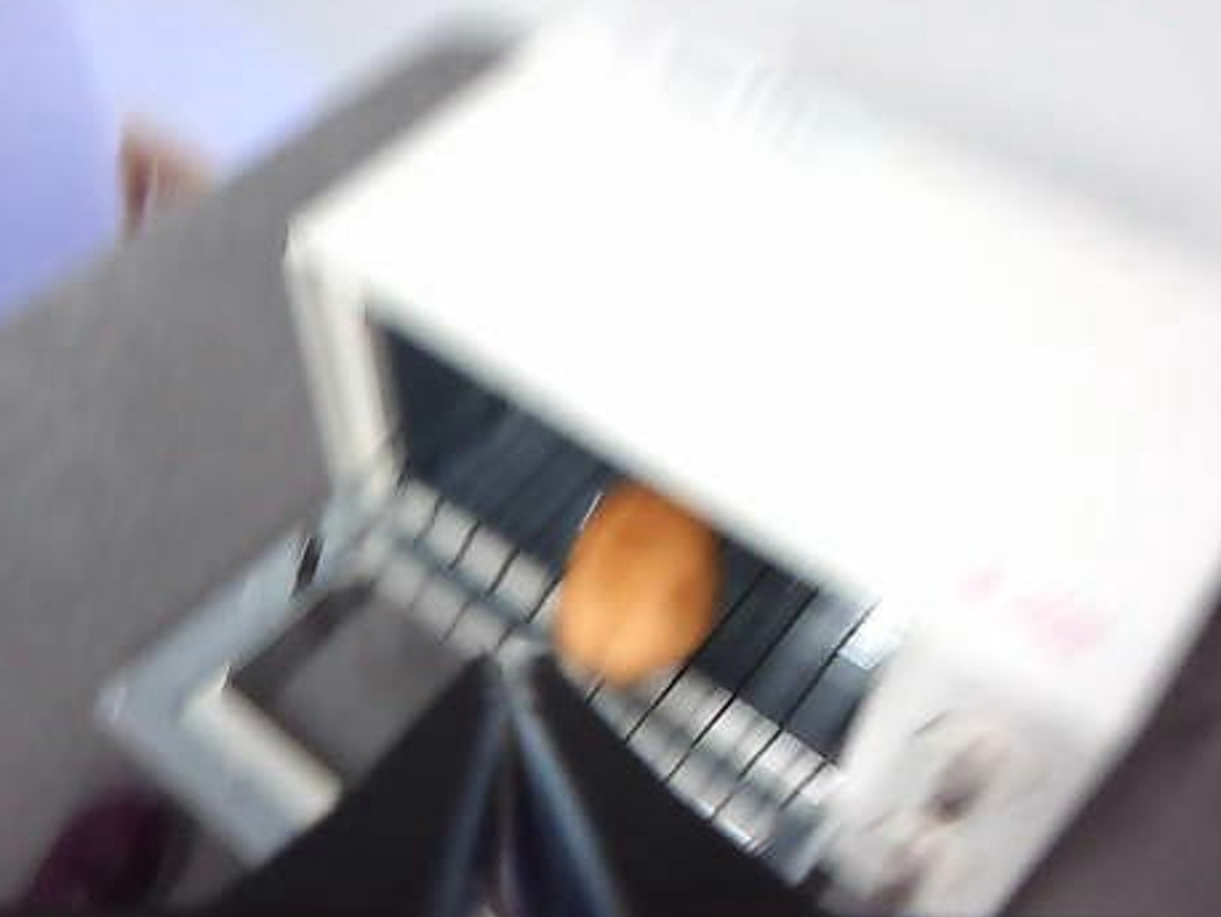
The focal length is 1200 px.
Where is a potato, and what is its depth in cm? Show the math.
Position in the image: (638, 579)
Edges: (565, 565), (715, 615)
Size in the image = √((715 − 565)² + (615 − 565)²) = 158 px
Real size ≈ 6.3 cm
Distance from the camera = focal length × real size / size in the image = 1200 × 6.3 / 158 = 47.8 cm
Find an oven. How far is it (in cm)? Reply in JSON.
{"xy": [846, 401], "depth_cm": 43.8}
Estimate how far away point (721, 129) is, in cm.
54.5
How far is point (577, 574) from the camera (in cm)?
48.4
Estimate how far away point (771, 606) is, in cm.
56.5
